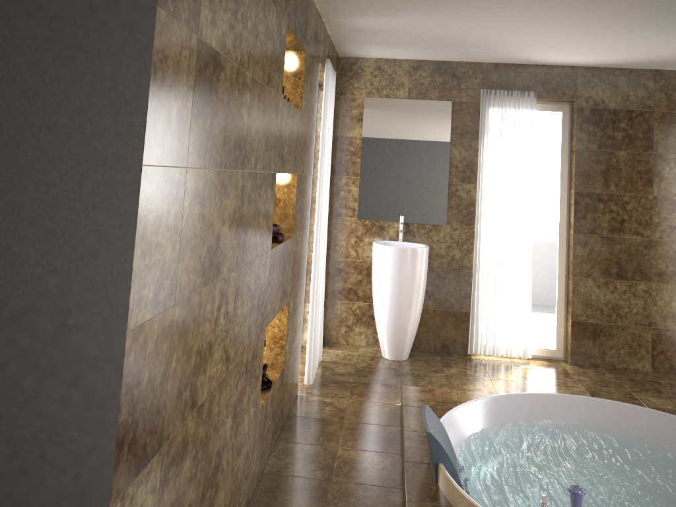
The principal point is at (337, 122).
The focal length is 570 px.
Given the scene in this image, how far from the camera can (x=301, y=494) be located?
2561 millimetres

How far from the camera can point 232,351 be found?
6.77ft

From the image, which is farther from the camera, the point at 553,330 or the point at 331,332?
the point at 553,330

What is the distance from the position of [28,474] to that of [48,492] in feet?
0.19

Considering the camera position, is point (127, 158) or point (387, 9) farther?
point (387, 9)

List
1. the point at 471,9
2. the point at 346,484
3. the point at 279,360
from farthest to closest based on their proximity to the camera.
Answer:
the point at 471,9, the point at 279,360, the point at 346,484

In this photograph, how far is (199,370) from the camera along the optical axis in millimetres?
1707

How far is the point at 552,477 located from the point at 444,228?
7.68 ft

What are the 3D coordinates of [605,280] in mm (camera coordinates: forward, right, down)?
(4731, 2220, 1310)

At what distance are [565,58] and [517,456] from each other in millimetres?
3001

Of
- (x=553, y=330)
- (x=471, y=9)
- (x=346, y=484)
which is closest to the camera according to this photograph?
(x=346, y=484)

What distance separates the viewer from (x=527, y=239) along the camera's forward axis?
4.78 m

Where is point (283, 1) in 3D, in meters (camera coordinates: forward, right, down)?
(2.63, -0.25, -0.56)

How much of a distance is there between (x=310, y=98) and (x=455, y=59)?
72.5 inches

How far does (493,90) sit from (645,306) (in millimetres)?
2157

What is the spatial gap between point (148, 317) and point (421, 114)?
3899 mm

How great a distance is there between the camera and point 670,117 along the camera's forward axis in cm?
481

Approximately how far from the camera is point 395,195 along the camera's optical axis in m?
4.96

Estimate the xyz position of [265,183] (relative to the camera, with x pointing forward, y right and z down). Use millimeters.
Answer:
(2452, -314, 262)

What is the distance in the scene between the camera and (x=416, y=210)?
4.93m

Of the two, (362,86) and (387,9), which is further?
(362,86)

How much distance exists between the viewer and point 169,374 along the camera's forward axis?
1.47 metres

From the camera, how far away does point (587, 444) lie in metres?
3.05
